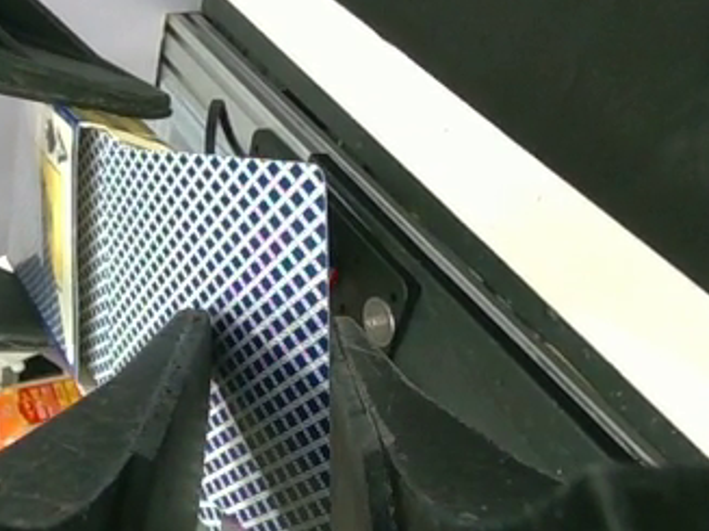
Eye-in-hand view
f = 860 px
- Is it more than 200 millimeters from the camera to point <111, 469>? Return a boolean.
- False
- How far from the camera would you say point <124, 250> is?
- ~170 millimeters.
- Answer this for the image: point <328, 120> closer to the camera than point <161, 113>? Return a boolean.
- False
